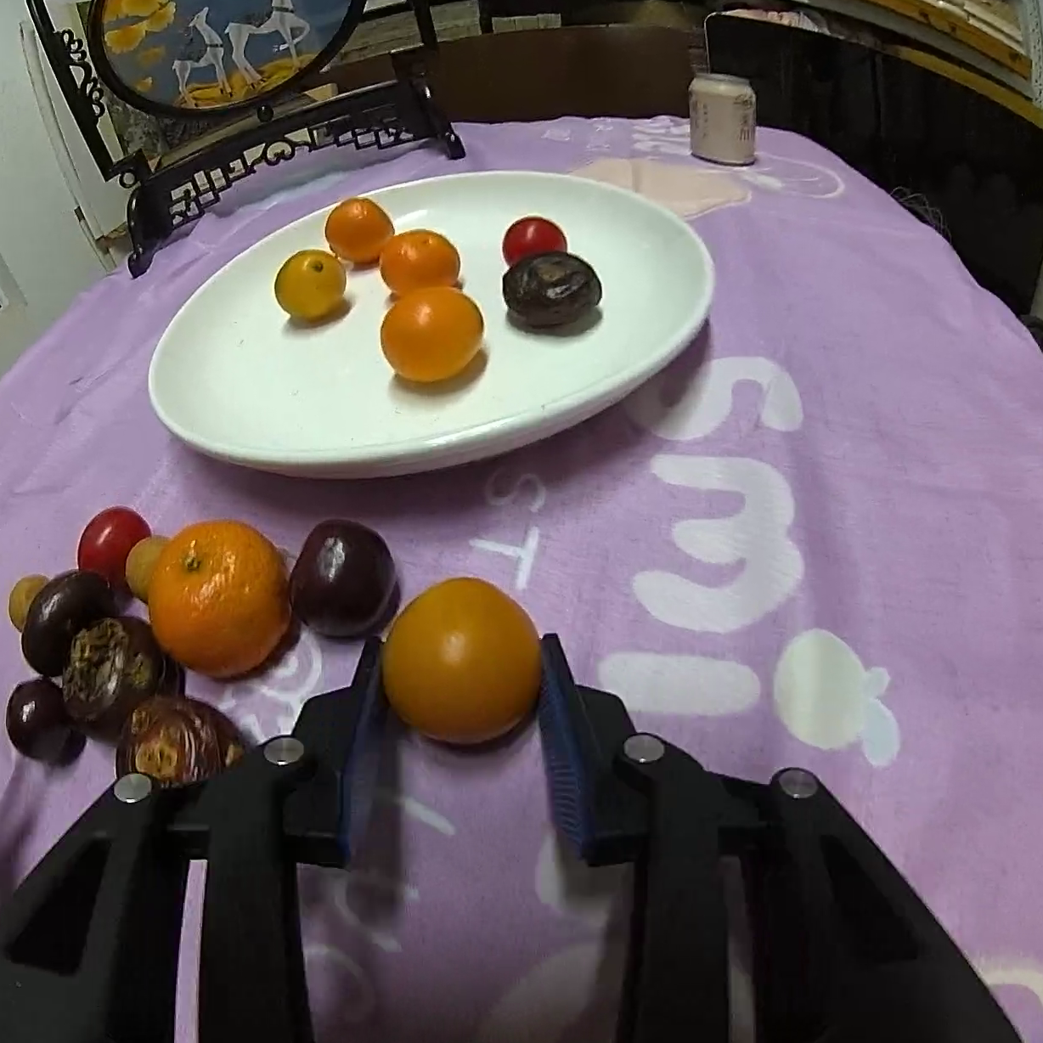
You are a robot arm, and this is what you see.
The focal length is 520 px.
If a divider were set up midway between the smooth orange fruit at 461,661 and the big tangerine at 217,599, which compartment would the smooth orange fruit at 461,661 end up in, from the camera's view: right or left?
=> Right.
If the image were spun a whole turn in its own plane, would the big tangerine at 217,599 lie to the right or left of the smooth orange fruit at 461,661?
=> Left.
